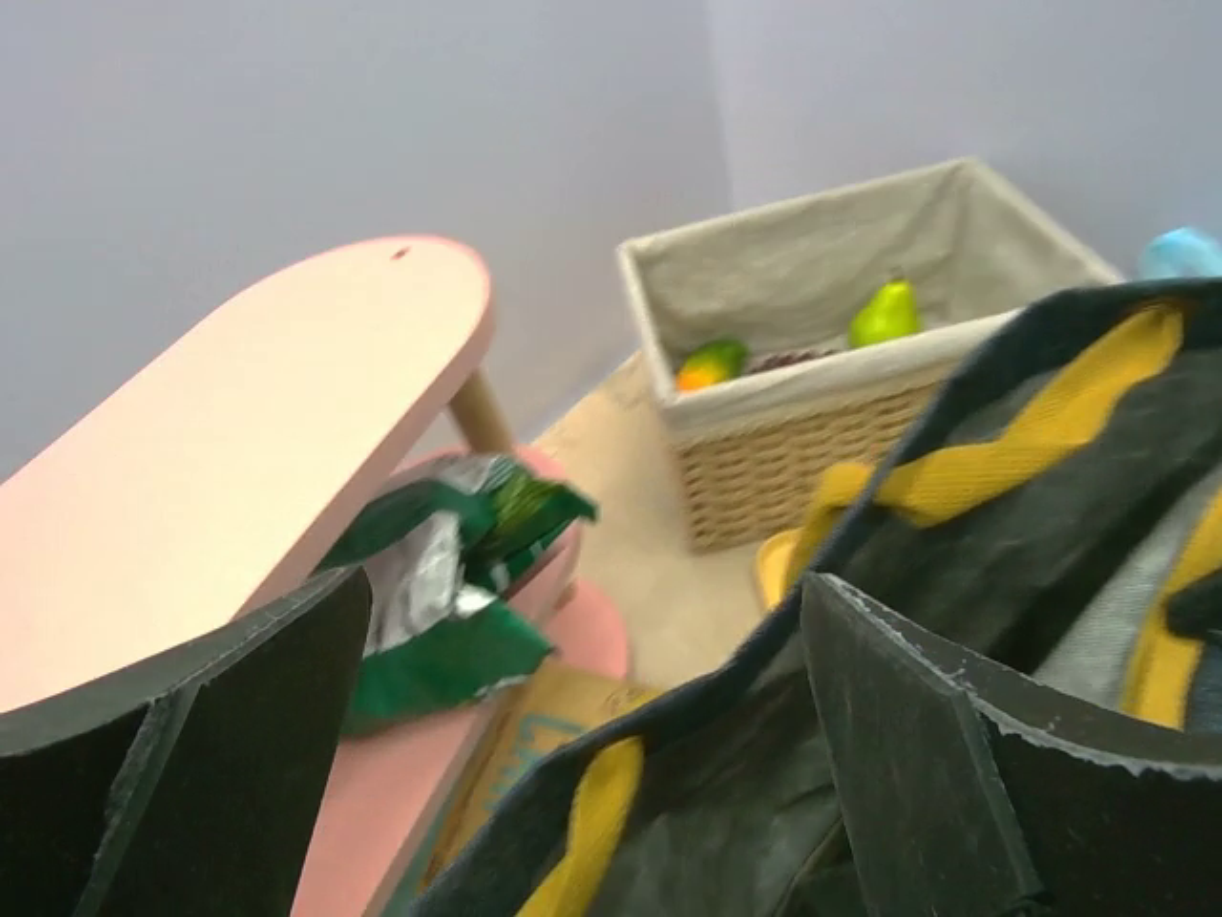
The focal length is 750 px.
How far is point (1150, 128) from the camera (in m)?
0.60
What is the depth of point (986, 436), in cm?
24.8
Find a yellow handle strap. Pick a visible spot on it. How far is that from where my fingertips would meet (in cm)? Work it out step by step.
Where the fingertips would meet: at (582, 587), depth ~ 14.8 cm
Yellow handle strap: at (608, 784), depth ~ 19.9 cm
Forward = object depth - fingertip depth = 19.9 - 14.8 = 5.1 cm
Right of the fingertips ~ 0.4 cm
Down from the fingertips ~ 6.1 cm
Total distance = sqrt(forward**2 + right**2 + down**2) = sqrt(5.1**2 + 0.4**2 + 6.1**2) = 8.0 cm
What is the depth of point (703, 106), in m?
0.85
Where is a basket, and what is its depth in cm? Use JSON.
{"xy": [778, 276], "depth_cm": 75.1}
